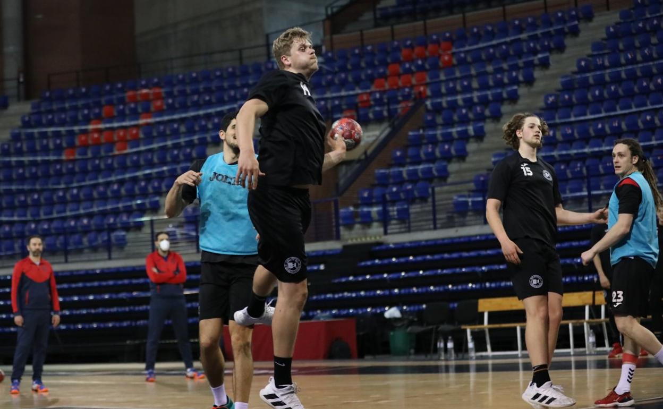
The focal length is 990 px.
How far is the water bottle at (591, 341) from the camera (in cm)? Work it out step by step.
Opposite edges: (591, 329), (591, 353)
Actual size ≈ 37.2 cm
Apparent size = 353 − 329 = 24 px
Depth = focal length × actual size / apparent size = 990 × 37.2 / 24 = 1534.5 cm
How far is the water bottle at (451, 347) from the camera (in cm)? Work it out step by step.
Opposite edges: (449, 336), (452, 359)
Actual size ≈ 38.1 cm
Apparent size = √((452 − 449)² + (359 − 336)²) = 23 px
Depth = focal length × actual size / apparent size = 990 × 38.1 / 23 = 1640.0 cm
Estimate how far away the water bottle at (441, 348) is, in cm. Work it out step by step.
Opposite edges: (441, 337), (441, 359)
Actual size ≈ 35.4 cm
Apparent size = 359 − 337 = 22 px
Depth = focal length × actual size / apparent size = 990 × 35.4 / 22 = 1593.0 cm
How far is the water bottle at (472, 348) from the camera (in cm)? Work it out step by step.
Opposite edges: (470, 338), (472, 359)
Actual size ≈ 33.0 cm
Apparent size = √((472 − 470)² + (359 − 338)²) = 21 px
Depth = focal length × actual size / apparent size = 990 × 33.0 / 21 = 1555.7 cm
